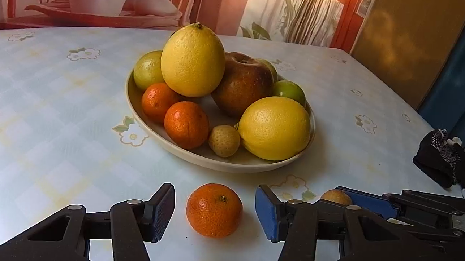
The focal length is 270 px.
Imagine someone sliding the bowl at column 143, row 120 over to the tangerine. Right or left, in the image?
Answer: right
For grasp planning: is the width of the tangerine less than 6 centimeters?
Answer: yes
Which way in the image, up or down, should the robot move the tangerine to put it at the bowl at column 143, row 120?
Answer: up
